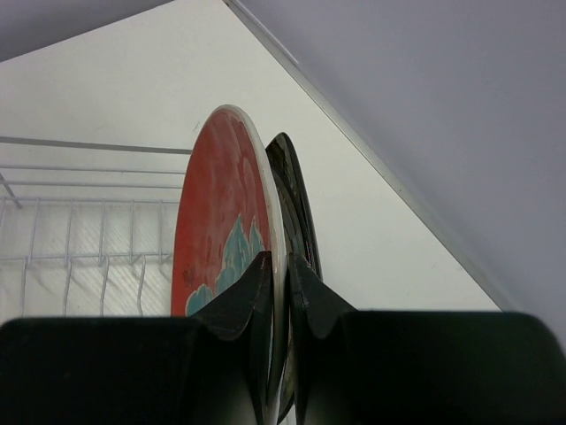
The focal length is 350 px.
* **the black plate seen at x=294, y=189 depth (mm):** 241
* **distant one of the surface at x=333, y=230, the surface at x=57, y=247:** surface at x=333, y=230
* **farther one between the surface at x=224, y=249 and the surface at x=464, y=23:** surface at x=464, y=23
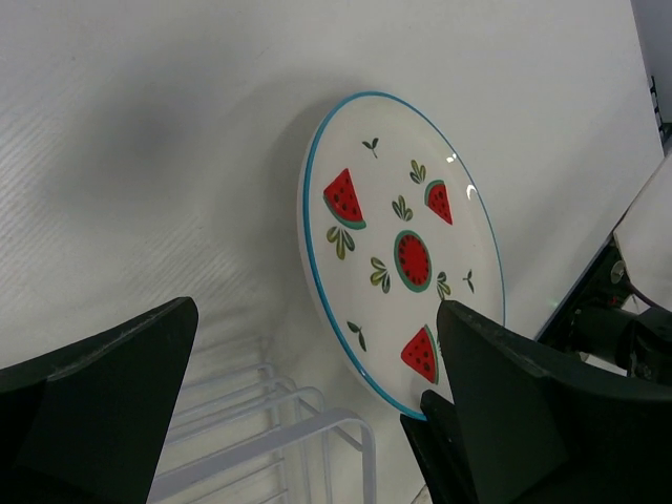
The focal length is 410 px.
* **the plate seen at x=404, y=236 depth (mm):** 263
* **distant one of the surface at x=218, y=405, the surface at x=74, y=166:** surface at x=218, y=405
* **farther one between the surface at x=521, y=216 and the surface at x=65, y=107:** surface at x=521, y=216
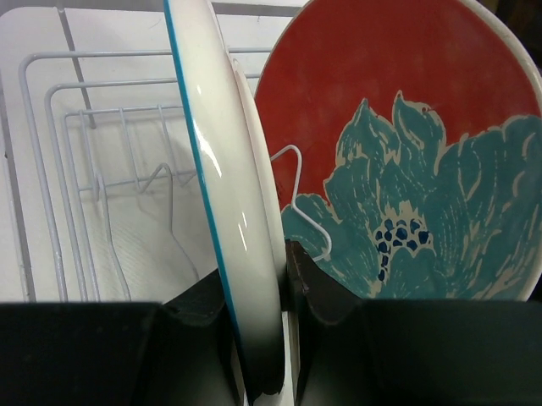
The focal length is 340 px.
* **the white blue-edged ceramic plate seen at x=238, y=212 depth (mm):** 79
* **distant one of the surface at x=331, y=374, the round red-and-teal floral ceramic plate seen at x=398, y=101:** round red-and-teal floral ceramic plate seen at x=398, y=101
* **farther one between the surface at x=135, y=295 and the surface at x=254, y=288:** surface at x=135, y=295
